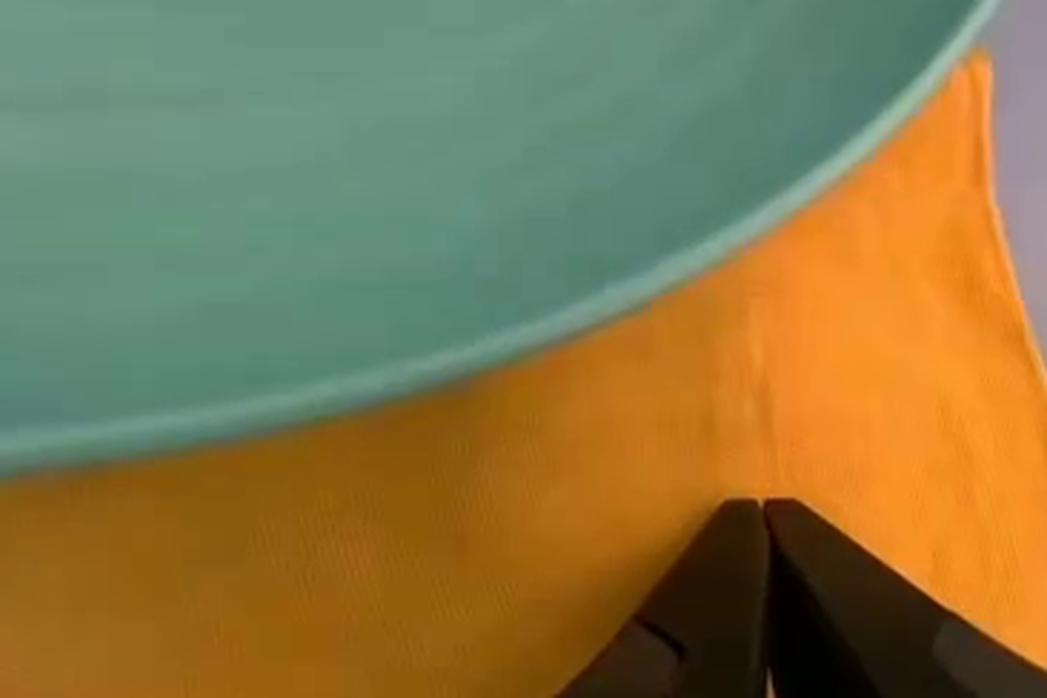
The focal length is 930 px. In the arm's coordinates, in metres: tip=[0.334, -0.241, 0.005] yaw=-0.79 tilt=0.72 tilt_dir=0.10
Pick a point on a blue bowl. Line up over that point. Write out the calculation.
Blue bowl: pixel (241, 127)
Where the gripper would land: (751, 529)
Error right in the picture ≈ -0.059 m
Error up in the picture ≈ 0.037 m
Picture right, in the arm's axes = (cos(yaw), sin(yaw)) = (cos(-0.79), sin(-0.79)) = (0.704, -0.710)
Picture up, in the arm's axes = (-sin(yaw), cos(yaw)) = (0.710, 0.704)
Move = error right · picture right + error up · picture up = -0.059 · (0.704, -0.710) + 0.037 · (0.710, 0.704) = (-0.015, 0.068) m
New position = tip + move = (0.334, -0.241) + (-0.015, 0.068) = (0.319, -0.173) m
Distance to move = √((-0.015)² + 0.068²) = 0.070 m
Lined up to begin with (within 0.02 m)? 0.070 ≥ 0.02, so no
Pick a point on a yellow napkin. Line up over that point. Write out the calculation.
Yellow napkin: pixel (361, 573)
Where the gripper would land: (751, 529)
Error right in the picture ≈ -0.045 m
Error up in the picture ≈ -0.005 m
Picture right, in the arm's axes = (cos(yaw), sin(yaw)) = (cos(-0.79), sin(-0.79)) = (0.704, -0.710)
Picture up, in the arm's axes = (-sin(yaw), cos(yaw)) = (0.710, 0.704)
Move = error right · picture right + error up · picture up = -0.045 · (0.704, -0.710) + (-0.005) · (0.710, 0.704) = (-0.035, 0.028) m
New position = tip + move = (0.334, -0.241) + (-0.035, 0.028) = (0.299, -0.213) m
Distance to move = √((-0.035)² + 0.028²) = 0.045 m
Lined up to begin with (within 0.02 m)? 0.045 ≥ 0.02, so no
